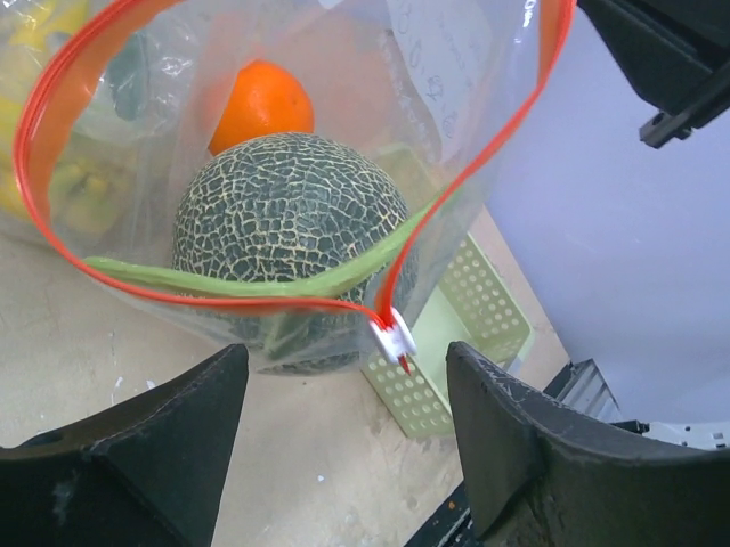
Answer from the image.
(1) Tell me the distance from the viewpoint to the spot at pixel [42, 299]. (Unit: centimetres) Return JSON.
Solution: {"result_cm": 31.4}
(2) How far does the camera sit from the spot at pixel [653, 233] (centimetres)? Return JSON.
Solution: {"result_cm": 67.7}
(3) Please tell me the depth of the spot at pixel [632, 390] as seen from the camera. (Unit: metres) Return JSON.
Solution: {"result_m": 0.750}
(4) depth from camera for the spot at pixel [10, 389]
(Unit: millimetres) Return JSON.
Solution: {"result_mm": 283}
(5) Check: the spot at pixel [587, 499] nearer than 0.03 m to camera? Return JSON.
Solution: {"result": false}
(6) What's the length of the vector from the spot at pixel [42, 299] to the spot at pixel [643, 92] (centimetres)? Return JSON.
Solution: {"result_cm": 38.0}
